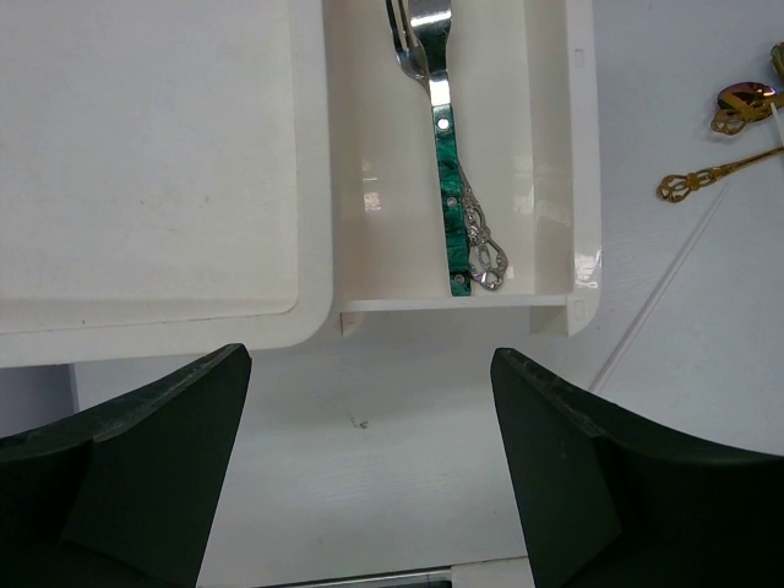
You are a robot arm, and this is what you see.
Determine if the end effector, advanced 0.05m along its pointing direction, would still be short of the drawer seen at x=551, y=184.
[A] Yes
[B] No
[A] Yes
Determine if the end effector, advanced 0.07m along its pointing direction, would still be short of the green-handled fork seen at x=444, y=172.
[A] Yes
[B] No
[A] Yes
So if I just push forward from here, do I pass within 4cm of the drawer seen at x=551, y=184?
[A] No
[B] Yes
[A] No
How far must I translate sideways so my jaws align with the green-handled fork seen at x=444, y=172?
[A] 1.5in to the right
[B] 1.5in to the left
[A] 1.5in to the right
